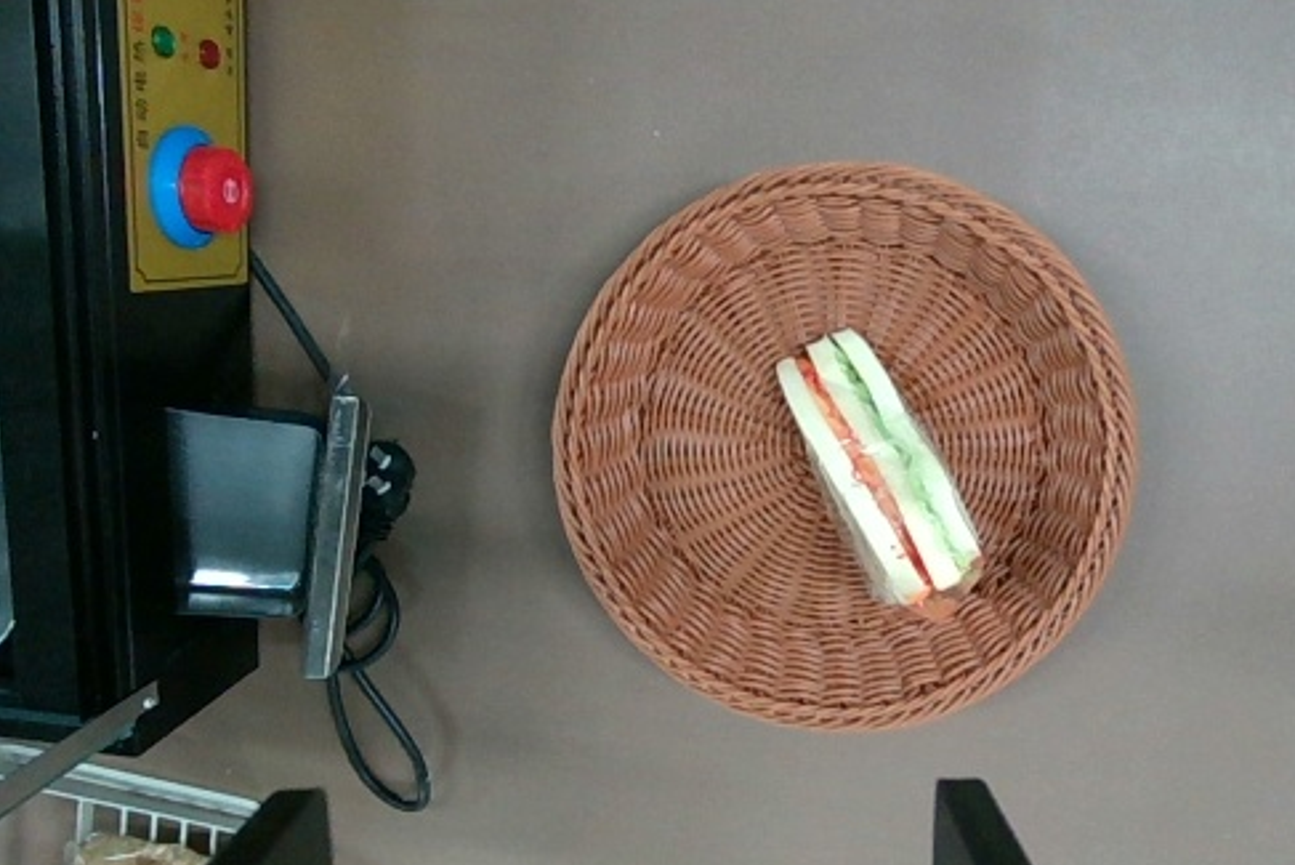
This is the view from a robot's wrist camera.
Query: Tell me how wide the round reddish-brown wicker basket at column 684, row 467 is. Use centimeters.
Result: about 29.2 cm
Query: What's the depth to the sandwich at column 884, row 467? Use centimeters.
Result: about 48.2 cm
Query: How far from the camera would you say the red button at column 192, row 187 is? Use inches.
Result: about 19.2 in
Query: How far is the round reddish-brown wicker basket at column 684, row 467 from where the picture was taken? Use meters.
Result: about 0.570 m
